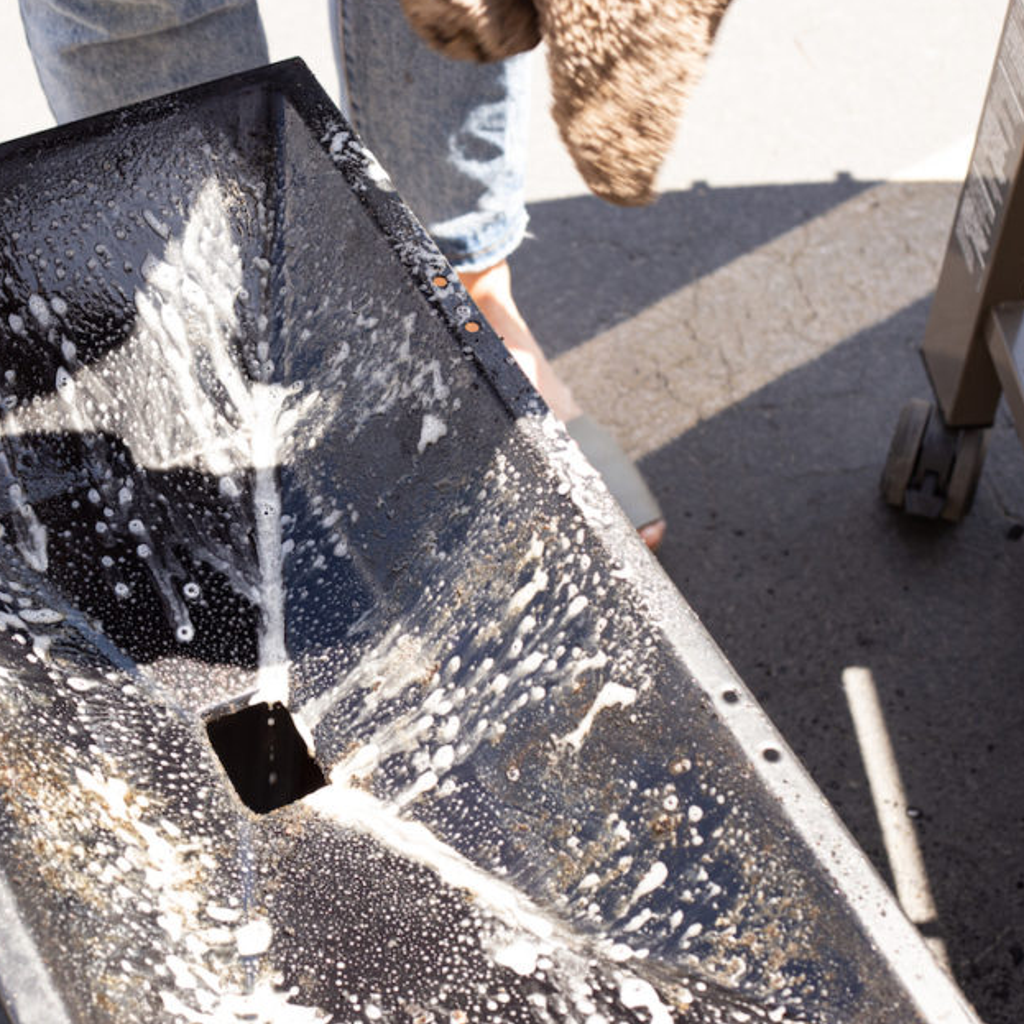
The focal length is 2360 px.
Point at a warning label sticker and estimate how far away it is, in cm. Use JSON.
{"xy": [996, 135], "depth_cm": 143.2}
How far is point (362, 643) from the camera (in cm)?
123.4
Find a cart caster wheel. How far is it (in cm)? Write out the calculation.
Location: (932, 464)
Edge pixels: (931, 403), (934, 518)
Apparent span = sqrt((934 - 931)^2 + (518 - 403)^2) = 115 px
Physical span: about 7.5 cm
Distance from the camera = focal length * physical span / apparent span = 2360 * 7.5 / 115 = 153.9 cm
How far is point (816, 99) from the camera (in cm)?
189.4
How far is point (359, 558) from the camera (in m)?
1.25
